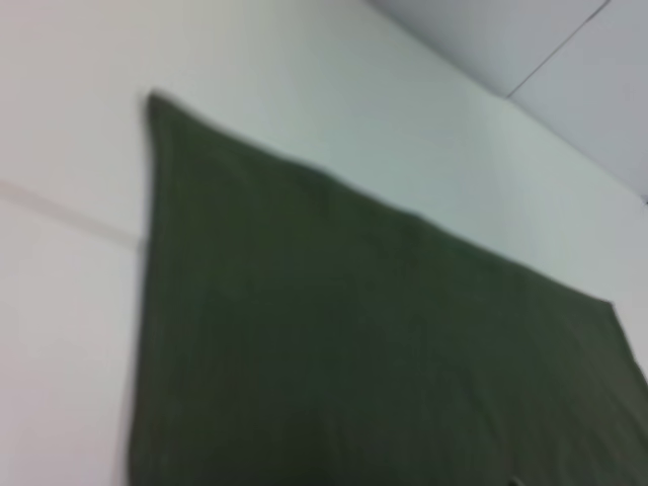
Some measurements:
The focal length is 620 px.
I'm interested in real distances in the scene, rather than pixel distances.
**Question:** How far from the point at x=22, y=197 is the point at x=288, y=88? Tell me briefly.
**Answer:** Looks like 28 centimetres.

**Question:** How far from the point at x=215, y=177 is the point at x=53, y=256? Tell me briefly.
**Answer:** Looks like 12 centimetres.

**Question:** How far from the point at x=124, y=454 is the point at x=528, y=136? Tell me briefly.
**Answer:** Looks like 78 centimetres.

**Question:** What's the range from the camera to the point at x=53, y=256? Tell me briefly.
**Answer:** Looks like 28 centimetres.

